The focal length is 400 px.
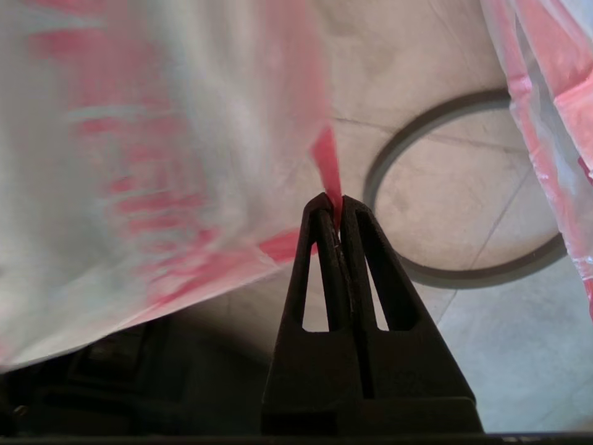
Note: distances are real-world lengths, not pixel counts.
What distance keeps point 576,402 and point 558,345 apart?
0.484ft

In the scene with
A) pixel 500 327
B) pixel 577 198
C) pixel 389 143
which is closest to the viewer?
pixel 577 198

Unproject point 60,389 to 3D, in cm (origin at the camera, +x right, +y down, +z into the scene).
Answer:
(-25.4, 17.9, 42.8)

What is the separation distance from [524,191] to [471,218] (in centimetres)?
6.1

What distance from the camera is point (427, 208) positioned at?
1.437 feet

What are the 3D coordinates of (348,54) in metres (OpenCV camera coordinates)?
(0.044, -0.144, 0.338)

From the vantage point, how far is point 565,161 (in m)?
0.310

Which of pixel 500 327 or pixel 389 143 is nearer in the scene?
pixel 389 143

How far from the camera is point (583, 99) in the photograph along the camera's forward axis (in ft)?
0.667

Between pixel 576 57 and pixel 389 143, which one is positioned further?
pixel 389 143

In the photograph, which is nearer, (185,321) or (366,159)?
(366,159)

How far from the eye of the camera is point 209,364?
1.817 feet

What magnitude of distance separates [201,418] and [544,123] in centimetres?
47.3

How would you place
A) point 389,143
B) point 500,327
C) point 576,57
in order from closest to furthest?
point 576,57, point 389,143, point 500,327

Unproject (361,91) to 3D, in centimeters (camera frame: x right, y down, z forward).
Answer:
(5.9, -11.9, 35.8)

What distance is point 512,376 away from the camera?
0.600 meters

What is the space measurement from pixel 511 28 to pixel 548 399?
0.604 m

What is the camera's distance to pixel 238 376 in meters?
0.577

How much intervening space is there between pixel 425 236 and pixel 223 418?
339mm

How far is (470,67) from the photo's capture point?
34.3 cm

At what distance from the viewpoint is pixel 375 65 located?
34.3cm

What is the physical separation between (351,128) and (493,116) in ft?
0.441

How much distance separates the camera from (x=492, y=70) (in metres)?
0.345
